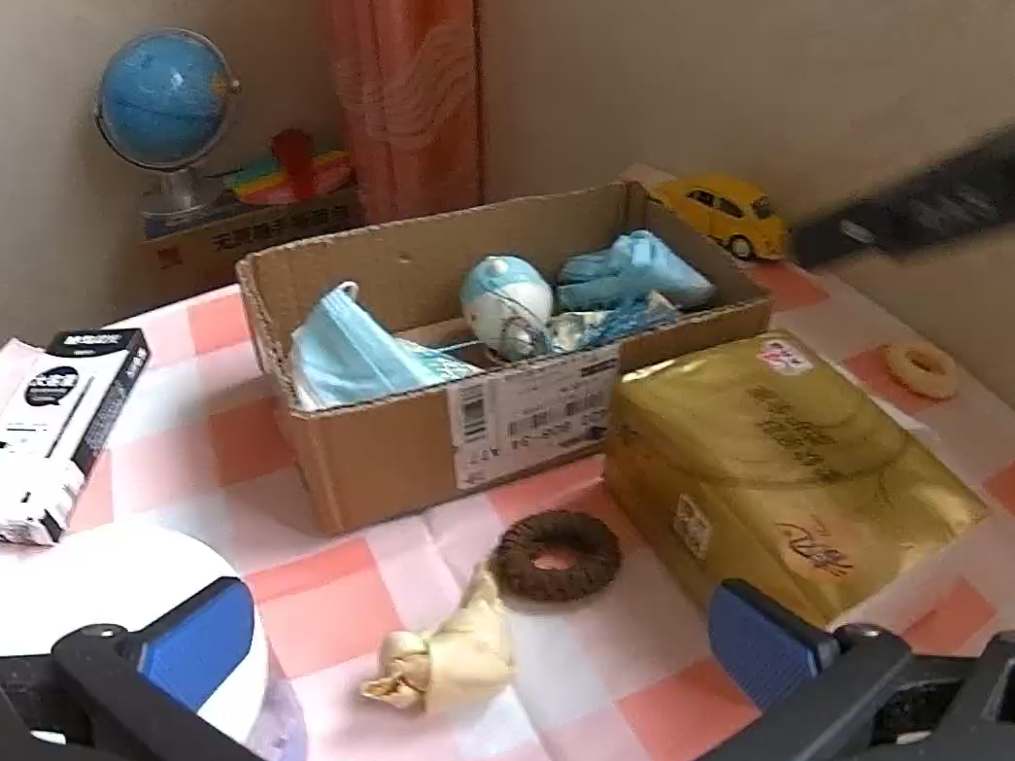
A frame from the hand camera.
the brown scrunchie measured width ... 2.0 inches
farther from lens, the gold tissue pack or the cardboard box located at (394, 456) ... the cardboard box
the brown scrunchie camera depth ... 11.2 inches
